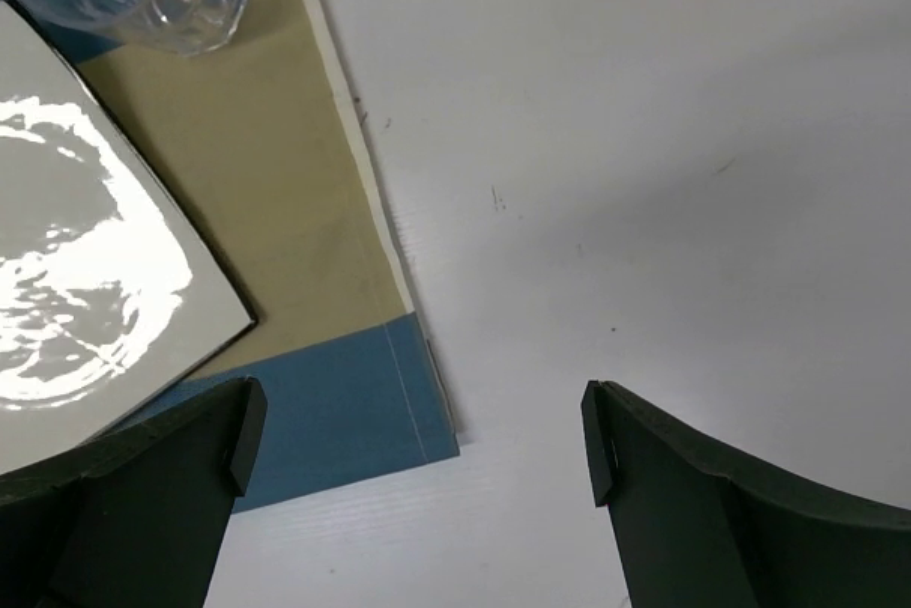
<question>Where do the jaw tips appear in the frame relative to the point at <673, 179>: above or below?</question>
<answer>Below.</answer>
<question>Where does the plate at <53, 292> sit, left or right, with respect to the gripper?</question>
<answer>Left.</answer>
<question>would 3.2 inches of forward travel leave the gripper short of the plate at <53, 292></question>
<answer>Yes.</answer>
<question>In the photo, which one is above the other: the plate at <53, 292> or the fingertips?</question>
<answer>The plate at <53, 292>.</answer>
